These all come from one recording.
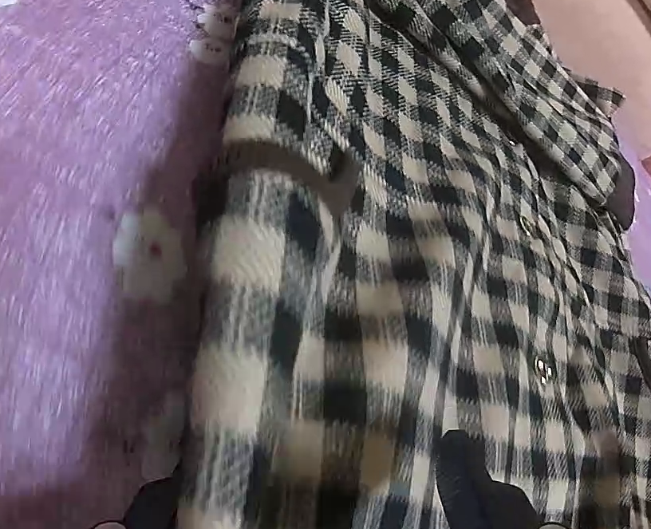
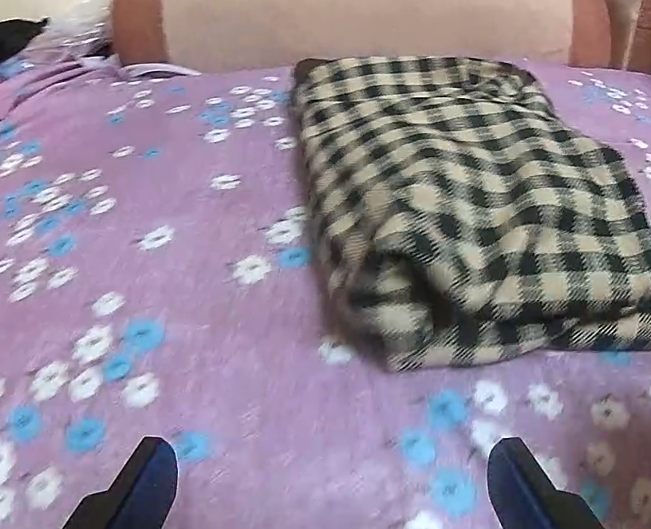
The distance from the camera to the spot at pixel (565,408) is 8.7 in.
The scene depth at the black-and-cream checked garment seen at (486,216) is 10.4 in.
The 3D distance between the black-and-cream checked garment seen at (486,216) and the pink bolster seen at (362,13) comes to 19.9 in.
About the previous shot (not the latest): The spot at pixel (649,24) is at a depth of 21.1 in.
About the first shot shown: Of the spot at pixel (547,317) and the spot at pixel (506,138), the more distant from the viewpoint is the spot at pixel (506,138).
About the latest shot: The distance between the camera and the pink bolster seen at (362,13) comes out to 25.2 in.
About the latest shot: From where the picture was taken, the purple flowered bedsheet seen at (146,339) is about 10.6 in away.
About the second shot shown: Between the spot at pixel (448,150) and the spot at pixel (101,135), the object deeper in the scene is the spot at pixel (101,135).
